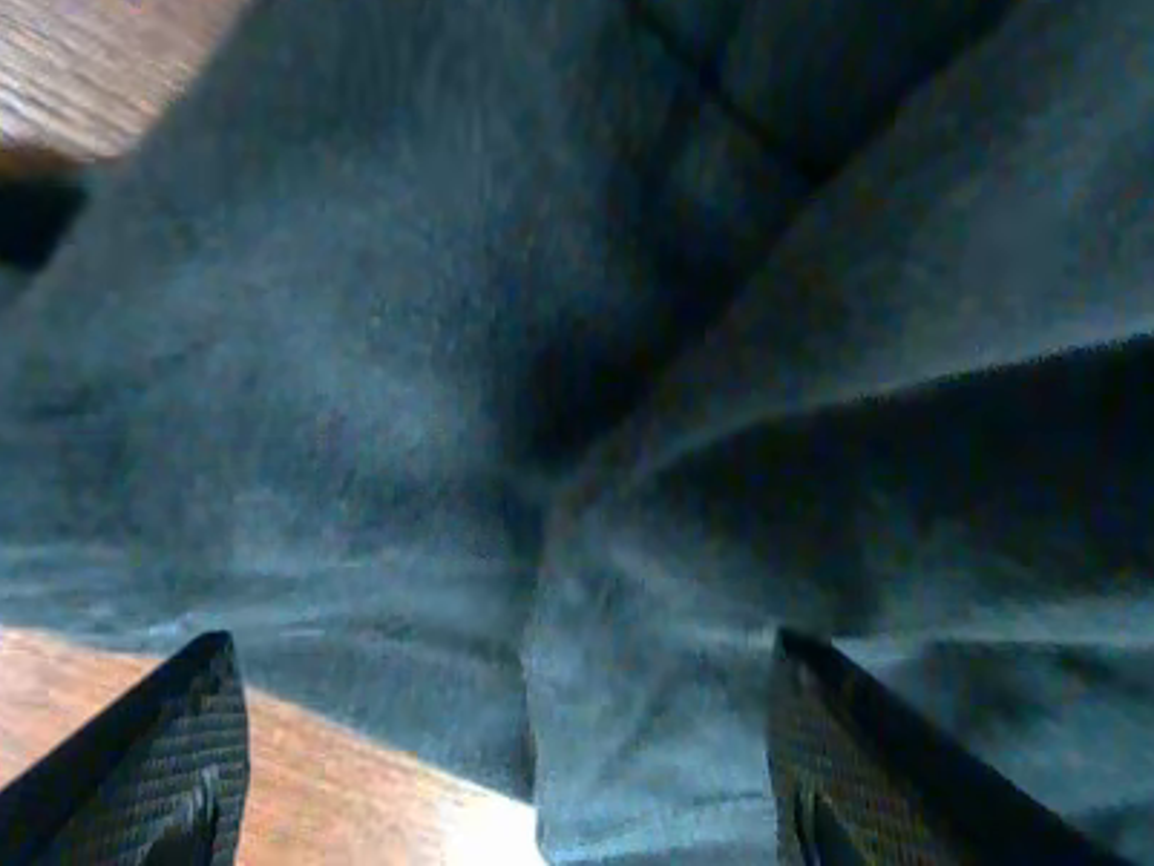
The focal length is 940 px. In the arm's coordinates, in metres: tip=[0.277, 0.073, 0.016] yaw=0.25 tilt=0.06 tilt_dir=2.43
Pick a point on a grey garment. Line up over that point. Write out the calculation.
Grey garment: at (749, 248)
Where the gripper would land: (512, 563)
Error right in the image ≈ 0.025 m
Error up in the image ≈ 0.040 m
Image right, in the arm's axes = (cos(yaw), sin(yaw)) = (cos(0.25), sin(0.25)) = (0.969, 0.247)
Image up, in the arm's axes = (-sin(yaw), cos(yaw)) = (-0.247, 0.969)
Move = error right · image right + error up · image up = 0.025 · (0.969, 0.247) + 0.040 · (-0.247, 0.969) = (0.014, 0.045) m
New position = tip + move = (0.277, 0.073) + (0.014, 0.045) = (0.291, 0.118) m
Distance to move = √(0.014² + 0.045²) = 0.047 m
Lined up before the move (within 0.02 m)? 0.047 ≥ 0.02, so no
